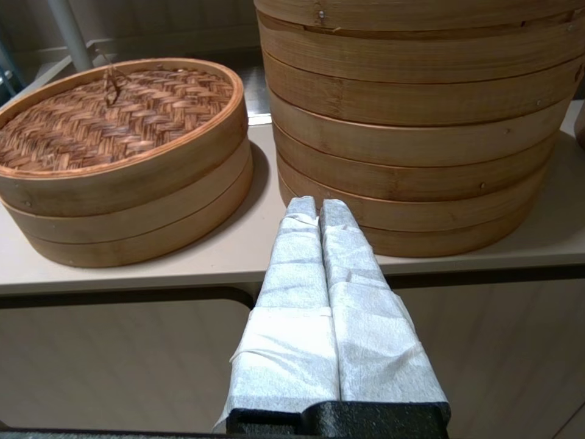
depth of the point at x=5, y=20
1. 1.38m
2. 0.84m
2

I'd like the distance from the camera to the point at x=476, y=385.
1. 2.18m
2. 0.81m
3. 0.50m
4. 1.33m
3

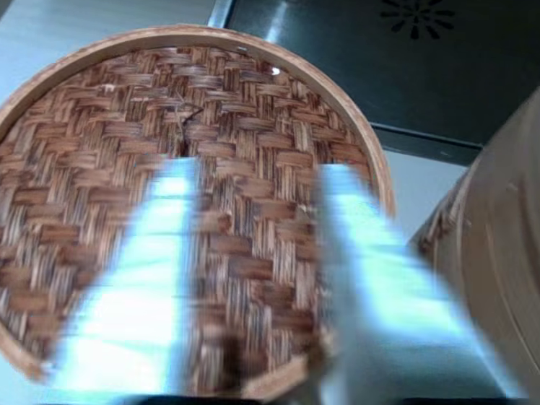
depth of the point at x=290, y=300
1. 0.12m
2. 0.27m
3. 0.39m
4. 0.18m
2

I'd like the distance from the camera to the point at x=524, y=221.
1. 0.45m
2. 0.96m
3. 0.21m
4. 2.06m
3

